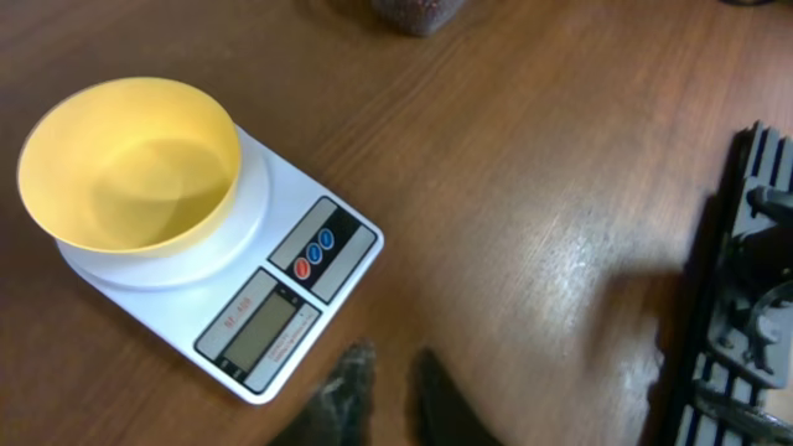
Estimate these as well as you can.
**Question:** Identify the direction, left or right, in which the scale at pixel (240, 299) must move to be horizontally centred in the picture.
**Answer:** right

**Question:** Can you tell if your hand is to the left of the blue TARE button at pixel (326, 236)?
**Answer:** no

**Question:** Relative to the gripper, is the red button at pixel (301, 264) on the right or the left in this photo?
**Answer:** left

